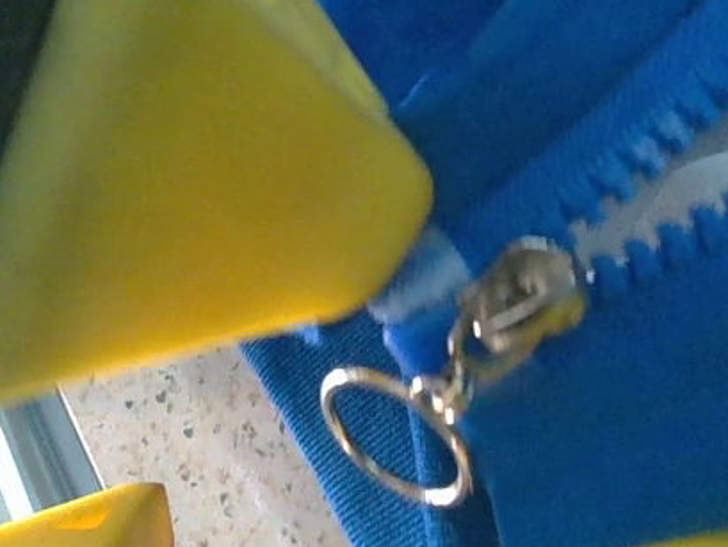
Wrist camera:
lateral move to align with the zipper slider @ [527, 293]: 0.016 m right
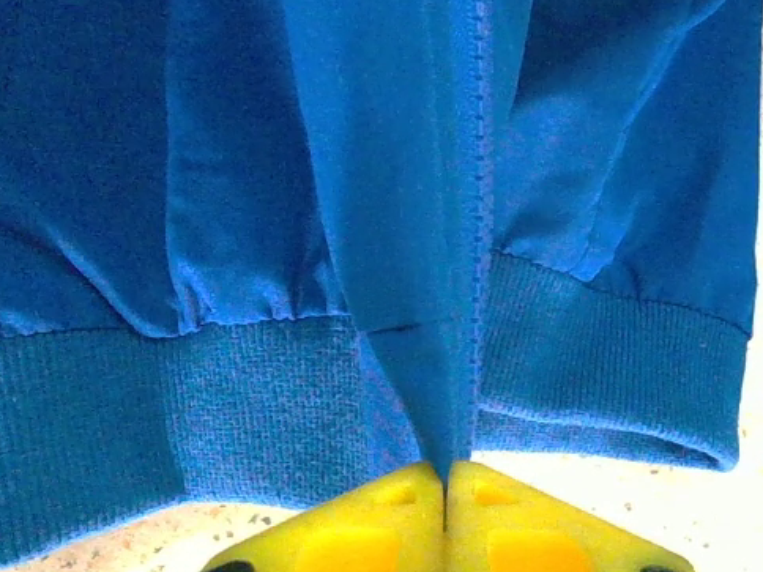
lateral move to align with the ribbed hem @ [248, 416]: 0.047 m left
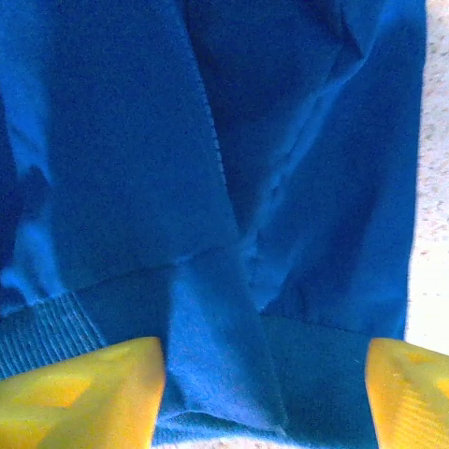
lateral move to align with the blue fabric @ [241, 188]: 0.008 m left
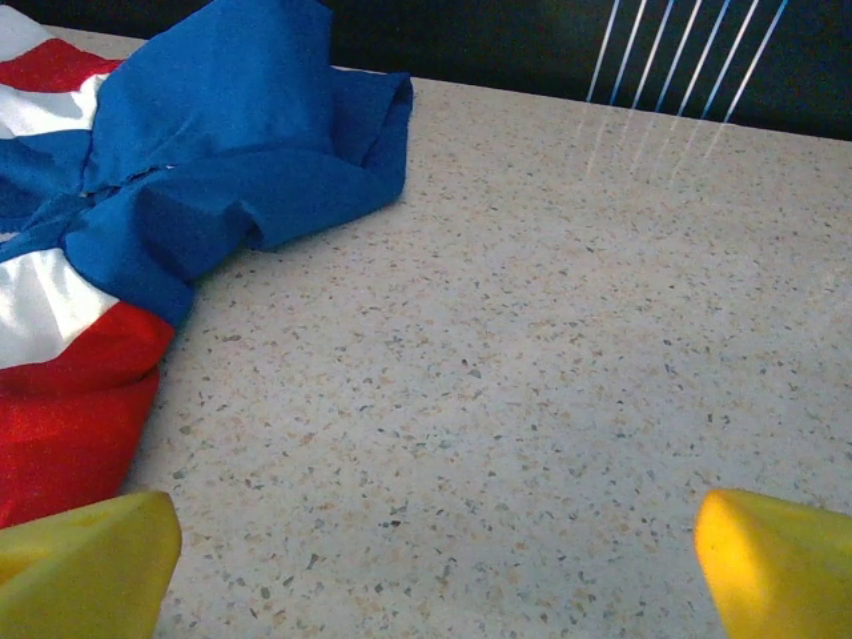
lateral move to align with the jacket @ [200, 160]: 0.099 m left
